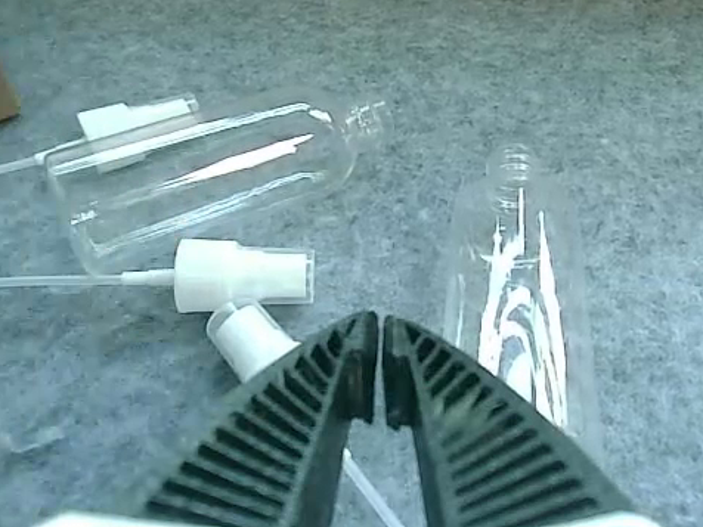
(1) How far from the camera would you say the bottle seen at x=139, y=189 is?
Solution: That's 10 inches.
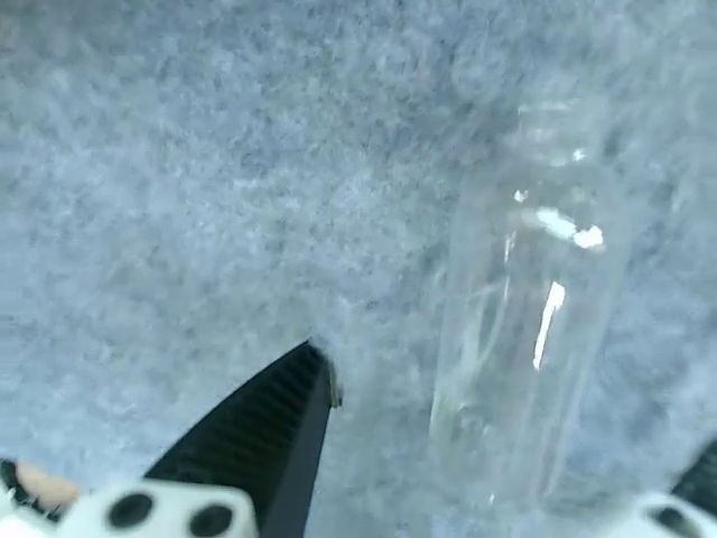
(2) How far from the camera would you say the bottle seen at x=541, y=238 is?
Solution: That's 6 inches.
